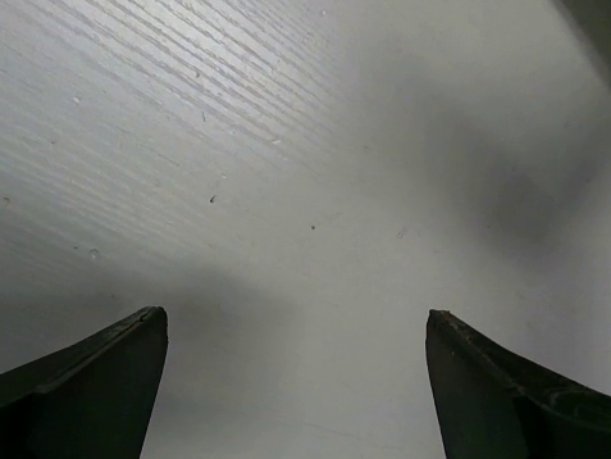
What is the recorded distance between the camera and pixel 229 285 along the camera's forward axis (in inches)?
8.54

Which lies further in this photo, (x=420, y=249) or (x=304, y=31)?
(x=420, y=249)

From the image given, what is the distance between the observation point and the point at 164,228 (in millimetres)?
199

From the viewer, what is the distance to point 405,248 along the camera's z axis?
0.254m

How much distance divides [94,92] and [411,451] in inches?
9.94

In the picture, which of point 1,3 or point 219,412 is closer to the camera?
point 1,3

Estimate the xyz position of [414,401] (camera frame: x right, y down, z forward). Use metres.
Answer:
(0.063, 0.099, 0.282)

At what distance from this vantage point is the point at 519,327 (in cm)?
30.8

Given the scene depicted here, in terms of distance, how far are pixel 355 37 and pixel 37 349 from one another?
17.8 centimetres

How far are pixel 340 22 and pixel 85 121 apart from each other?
109 millimetres

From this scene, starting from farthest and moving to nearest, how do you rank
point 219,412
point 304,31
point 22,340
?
point 219,412 > point 304,31 > point 22,340

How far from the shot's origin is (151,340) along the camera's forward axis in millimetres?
137

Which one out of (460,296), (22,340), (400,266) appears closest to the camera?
(22,340)

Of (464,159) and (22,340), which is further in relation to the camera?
(464,159)

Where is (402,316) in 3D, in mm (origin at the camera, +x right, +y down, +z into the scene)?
(52, 46, 264)

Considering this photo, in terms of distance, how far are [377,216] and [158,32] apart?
0.402 ft

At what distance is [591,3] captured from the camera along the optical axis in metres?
0.274

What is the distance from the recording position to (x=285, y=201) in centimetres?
22.0

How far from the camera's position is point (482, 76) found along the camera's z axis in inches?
9.93

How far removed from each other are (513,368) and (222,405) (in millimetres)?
164

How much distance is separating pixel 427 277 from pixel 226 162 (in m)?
0.125

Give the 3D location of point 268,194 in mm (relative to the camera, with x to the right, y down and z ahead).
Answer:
(-16, -15, 216)

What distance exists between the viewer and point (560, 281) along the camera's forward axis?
1.036 ft
